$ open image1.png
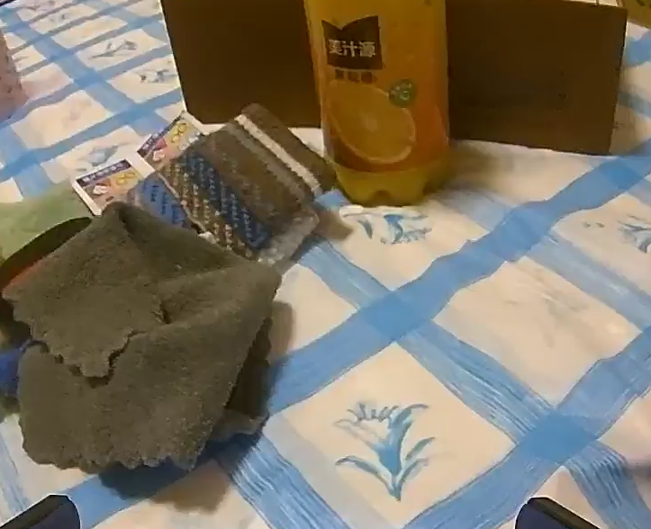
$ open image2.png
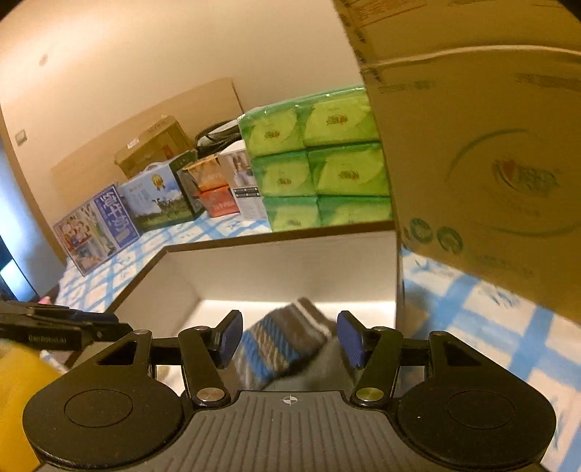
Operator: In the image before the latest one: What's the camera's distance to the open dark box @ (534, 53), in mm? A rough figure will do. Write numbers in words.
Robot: four hundred thirty-one millimetres
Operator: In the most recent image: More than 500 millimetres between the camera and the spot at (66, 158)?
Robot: yes
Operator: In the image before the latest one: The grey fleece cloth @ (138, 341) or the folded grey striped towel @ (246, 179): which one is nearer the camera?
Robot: the grey fleece cloth
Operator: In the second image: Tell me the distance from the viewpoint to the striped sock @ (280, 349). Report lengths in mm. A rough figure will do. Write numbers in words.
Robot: two hundred sixty-seven millimetres
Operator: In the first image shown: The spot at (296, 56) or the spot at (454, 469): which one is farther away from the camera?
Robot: the spot at (296, 56)
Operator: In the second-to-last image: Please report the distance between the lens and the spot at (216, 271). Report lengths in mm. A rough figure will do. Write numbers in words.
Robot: three hundred forty-nine millimetres
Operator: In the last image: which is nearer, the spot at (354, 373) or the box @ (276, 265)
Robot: the spot at (354, 373)
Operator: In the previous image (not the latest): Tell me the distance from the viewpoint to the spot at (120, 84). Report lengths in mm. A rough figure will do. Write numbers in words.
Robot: six hundred forty-three millimetres
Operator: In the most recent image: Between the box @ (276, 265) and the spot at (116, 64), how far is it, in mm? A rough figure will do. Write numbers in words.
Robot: one thousand eight hundred four millimetres
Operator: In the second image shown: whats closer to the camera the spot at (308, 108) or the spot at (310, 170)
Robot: the spot at (308, 108)
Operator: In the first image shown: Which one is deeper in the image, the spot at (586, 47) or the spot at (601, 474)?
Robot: the spot at (586, 47)
